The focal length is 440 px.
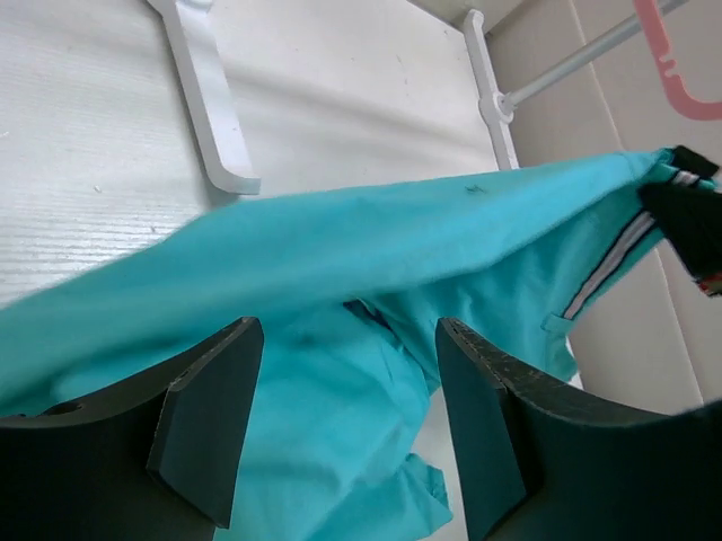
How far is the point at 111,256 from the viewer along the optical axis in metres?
0.277

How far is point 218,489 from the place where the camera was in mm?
106

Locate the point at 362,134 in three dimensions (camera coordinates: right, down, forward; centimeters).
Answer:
(-0.2, -15.7, 48.5)

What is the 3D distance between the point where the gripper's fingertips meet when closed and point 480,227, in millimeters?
114

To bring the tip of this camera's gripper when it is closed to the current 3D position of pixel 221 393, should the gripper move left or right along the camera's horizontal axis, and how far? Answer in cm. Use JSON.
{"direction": "left", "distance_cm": 2.9}

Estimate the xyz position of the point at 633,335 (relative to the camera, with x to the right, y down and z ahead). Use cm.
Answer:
(43.0, 9.3, 69.9)

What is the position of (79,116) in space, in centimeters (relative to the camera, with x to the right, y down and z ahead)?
(-18.7, -10.5, 28.6)

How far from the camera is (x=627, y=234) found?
353 mm

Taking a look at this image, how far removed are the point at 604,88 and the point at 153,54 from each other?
2.214 feet

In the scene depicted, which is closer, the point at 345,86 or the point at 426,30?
the point at 345,86

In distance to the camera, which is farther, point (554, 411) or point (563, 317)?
point (563, 317)

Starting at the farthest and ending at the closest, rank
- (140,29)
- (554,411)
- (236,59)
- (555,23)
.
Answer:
(555,23), (236,59), (140,29), (554,411)

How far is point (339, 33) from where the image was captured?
1.661 feet

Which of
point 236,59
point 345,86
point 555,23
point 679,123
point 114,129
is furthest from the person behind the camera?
point 555,23

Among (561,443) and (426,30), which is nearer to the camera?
(561,443)

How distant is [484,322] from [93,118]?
13.12 inches

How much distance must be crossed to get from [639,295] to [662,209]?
16.51 inches

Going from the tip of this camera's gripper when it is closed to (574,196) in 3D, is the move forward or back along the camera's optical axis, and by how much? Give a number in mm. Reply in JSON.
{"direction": "forward", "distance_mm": 119}

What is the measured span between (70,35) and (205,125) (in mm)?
100

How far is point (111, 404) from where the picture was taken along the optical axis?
76 mm

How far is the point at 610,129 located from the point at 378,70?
1.352 feet

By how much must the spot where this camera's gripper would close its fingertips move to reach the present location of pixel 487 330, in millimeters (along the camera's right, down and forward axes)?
(113, 31, 233)

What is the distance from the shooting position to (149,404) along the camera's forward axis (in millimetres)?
76

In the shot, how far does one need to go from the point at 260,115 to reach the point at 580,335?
0.639 m

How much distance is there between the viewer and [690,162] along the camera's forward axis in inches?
12.90

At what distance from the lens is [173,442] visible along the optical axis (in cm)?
8.1

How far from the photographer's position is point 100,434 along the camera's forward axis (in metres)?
0.060
